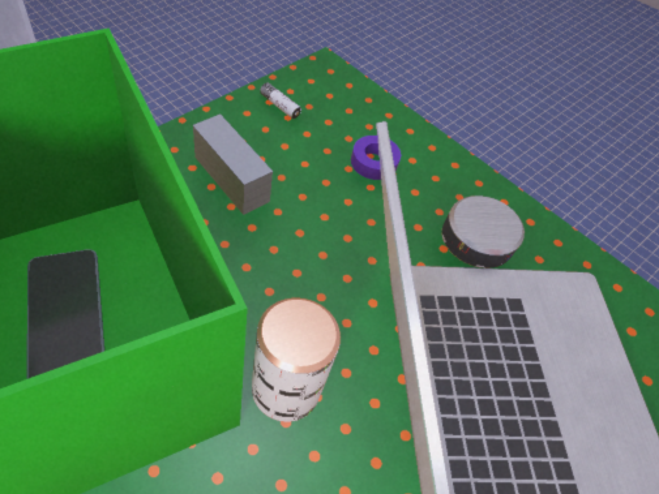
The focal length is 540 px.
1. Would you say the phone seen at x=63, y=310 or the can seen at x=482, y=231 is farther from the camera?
The can.
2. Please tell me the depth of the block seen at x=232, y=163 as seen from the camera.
24.2 inches.
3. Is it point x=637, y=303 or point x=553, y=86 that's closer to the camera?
Point x=637, y=303.
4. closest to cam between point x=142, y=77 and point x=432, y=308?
Point x=432, y=308.
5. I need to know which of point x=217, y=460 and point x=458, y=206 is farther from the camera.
Point x=458, y=206.
